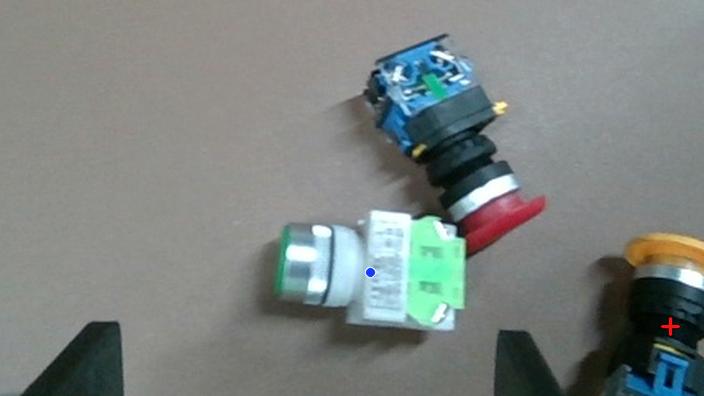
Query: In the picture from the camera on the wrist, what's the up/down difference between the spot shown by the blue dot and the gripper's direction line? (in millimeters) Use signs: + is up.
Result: 11
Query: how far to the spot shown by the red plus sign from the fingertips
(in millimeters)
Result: 134
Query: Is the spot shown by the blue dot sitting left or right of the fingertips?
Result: right
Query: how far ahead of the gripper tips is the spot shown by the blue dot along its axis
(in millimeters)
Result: 46
